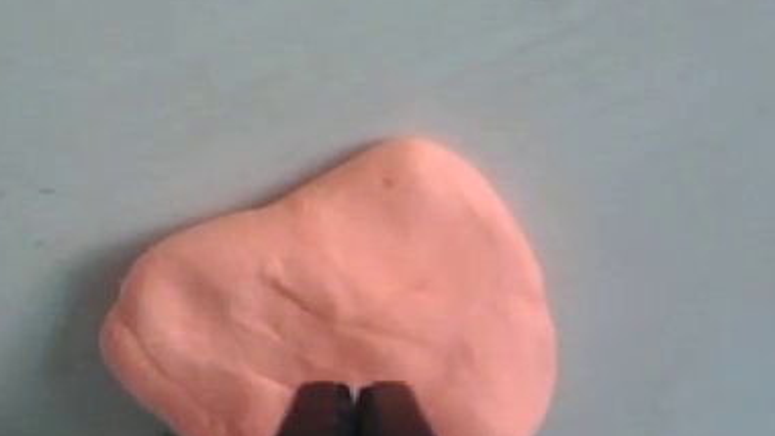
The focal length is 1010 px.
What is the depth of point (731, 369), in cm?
15.9
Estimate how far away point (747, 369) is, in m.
0.159
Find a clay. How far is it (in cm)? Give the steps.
Pixel: (393, 269)
Endpoints: (171, 425), (537, 262)
Span in the image = √((537 − 171)² + (425 − 262)²) = 401 px
Physical span ≈ 5.9 cm
Depth = focal length × physical span / span in the image = 1010 × 5.9 / 401 = 14.9 cm
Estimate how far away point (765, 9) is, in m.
0.139
